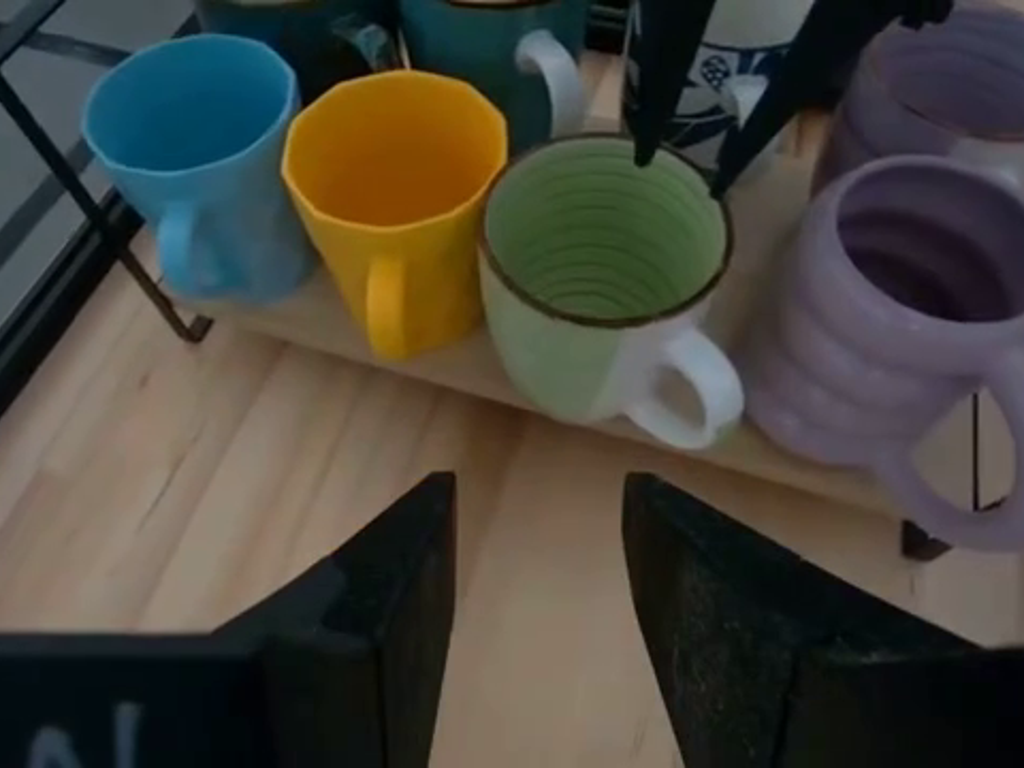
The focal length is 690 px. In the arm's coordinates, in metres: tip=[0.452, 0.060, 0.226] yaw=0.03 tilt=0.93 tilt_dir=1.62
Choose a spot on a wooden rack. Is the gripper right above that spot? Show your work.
Wooden rack: pixel (446, 359)
Spot straight below the gripper: (527, 723)
Gap right in the picture ≈ -0.035 m
Gap up in the picture ≈ 0.153 m
Picture right, in the arm's axes = (cos(yaw), sin(yaw)) = (cos(0.03), sin(0.03)) = (1.000, 0.030)
Picture up, in the arm's axes = (-sin(yaw), cos(yaw)) = (-0.030, 1.000)
Move = gap right × picture right + gap up × picture up = -0.035 × (1.000, 0.030) + 0.153 × (-0.030, 1.000) = (-0.040, 0.152) m
Goal = tip + move = (0.452, 0.060) + (-0.040, 0.152) = (0.412, 0.212) m
Distance to move = √((-0.040)² + 0.152²) = 0.157 m
Lined up (within 0.02 m)? 0.157 ≥ 0.02, so no
